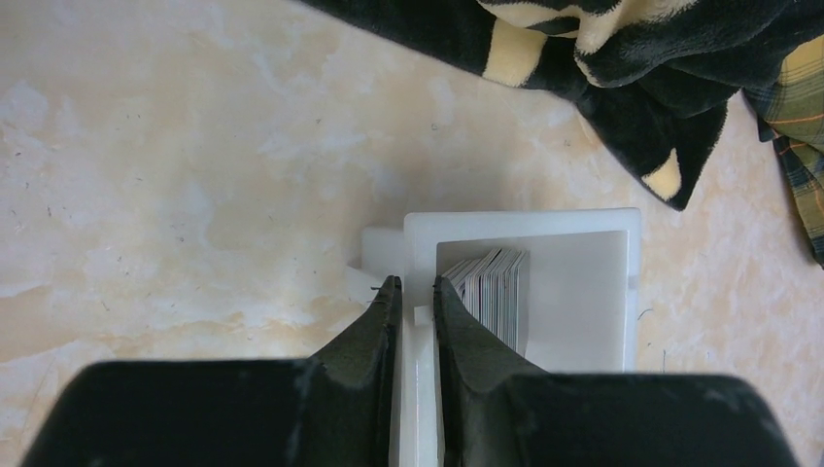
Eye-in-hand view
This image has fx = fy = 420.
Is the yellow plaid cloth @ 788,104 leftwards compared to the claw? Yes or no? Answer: no
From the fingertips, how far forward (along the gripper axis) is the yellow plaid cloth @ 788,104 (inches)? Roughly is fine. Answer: 9
